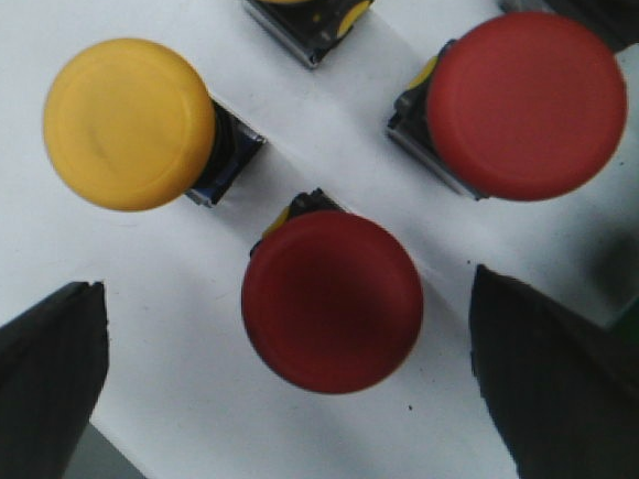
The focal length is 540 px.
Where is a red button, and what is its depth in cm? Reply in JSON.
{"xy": [334, 297], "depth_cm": 11.3}
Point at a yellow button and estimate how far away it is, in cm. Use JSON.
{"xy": [128, 115], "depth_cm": 11.6}
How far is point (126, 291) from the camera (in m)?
0.19
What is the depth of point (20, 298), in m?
0.20
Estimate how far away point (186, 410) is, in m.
0.19
